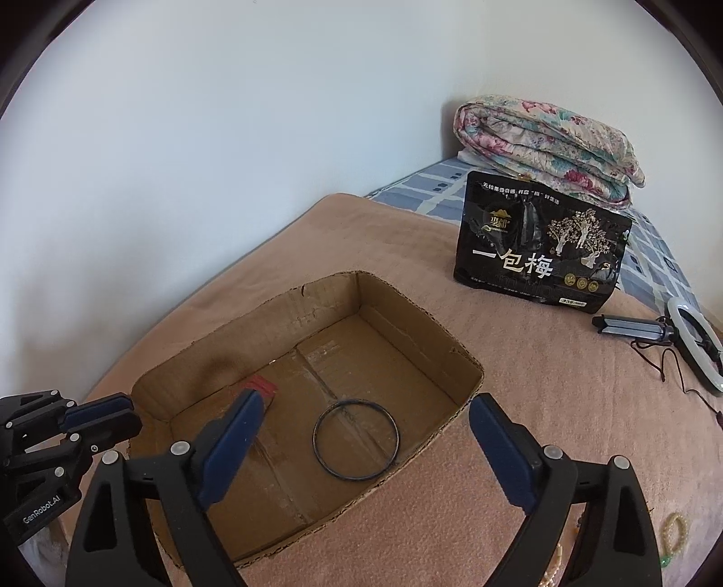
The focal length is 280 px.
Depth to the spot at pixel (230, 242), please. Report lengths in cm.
39.8 cm

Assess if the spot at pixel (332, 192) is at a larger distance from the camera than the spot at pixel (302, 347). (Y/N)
Y

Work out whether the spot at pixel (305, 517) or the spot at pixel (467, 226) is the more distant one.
the spot at pixel (467, 226)

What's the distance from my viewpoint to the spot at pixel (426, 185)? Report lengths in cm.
69.5 cm

